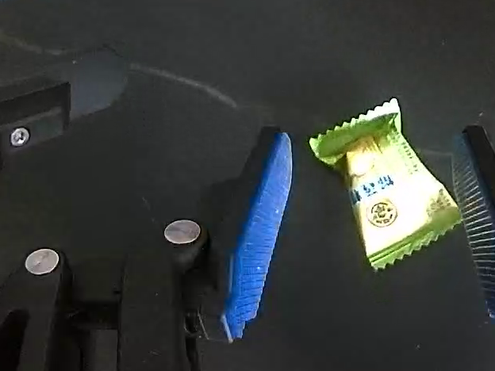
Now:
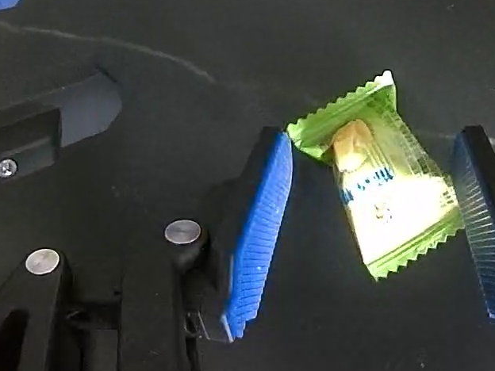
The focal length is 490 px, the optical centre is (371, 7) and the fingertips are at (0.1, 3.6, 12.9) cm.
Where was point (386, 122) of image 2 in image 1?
[391, 139]
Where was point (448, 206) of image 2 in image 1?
[443, 210]
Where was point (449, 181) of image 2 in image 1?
[441, 187]
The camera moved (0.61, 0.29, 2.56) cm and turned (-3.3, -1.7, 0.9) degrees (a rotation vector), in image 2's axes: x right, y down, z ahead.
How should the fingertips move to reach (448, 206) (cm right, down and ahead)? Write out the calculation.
Same point in image 1: (443, 210)
Lens distortion: too large to triangulate
Depth by eye ≈ 11.3 cm
Right of the camera ≈ 1.9 cm
Down from the camera ≈ 4.9 cm
Offset = (right, down, depth) - fingertips = (1.9, 4.9, 11.3) - (0.1, 3.6, 12.9) = (1.8, 1.3, -1.6) cm
Would the fingertips close on that exact spot? yes
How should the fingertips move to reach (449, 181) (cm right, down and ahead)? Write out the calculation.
Same point in image 1: (441, 187)
Lens distortion: too large to triangulate
Depth by eye ≈ 11.7 cm
Right of the camera ≈ 2.0 cm
Down from the camera ≈ 4.4 cm
Offset = (right, down, depth) - fingertips = (2.0, 4.4, 11.7) - (0.1, 3.6, 12.9) = (1.9, 0.8, -1.2) cm
Would the fingertips close on that exact spot? yes
